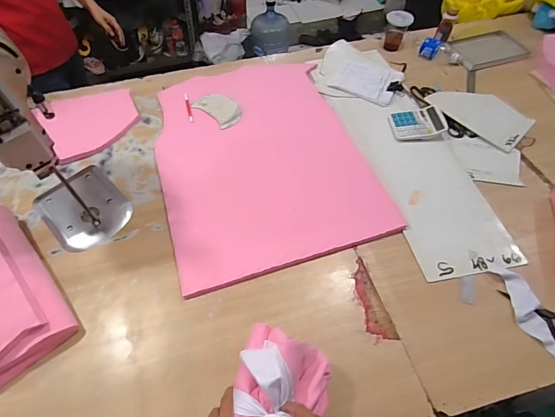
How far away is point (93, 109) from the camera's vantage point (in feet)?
3.710

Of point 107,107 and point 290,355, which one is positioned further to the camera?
point 107,107

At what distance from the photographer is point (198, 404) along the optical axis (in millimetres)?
677

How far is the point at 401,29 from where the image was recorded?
137.2cm

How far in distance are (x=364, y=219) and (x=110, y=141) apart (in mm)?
816

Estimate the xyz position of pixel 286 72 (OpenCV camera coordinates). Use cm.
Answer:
(3.2, -50.7, 128.3)

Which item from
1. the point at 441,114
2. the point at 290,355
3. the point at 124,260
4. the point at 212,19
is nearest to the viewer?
the point at 290,355

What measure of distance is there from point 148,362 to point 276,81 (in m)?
0.983

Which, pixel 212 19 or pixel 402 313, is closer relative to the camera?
pixel 402 313

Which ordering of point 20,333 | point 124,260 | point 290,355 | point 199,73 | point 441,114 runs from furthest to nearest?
1. point 199,73
2. point 441,114
3. point 124,260
4. point 20,333
5. point 290,355

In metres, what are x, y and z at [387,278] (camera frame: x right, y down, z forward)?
(0.255, 0.162, 0.831)

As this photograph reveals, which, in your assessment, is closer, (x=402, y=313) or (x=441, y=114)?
(x=402, y=313)

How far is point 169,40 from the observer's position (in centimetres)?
237.2

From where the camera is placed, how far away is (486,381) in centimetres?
73.1

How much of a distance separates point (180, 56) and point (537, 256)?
2.330 meters

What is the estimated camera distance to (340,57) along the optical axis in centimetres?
136.4

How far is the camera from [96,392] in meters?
0.680

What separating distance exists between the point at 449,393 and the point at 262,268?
1.466ft

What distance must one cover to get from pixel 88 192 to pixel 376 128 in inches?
35.07

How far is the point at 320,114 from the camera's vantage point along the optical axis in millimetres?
1144

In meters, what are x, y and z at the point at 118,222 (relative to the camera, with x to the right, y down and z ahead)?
(-0.428, 0.037, 0.902)

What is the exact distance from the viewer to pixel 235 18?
2480 millimetres

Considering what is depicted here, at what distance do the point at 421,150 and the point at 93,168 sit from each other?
0.978 meters
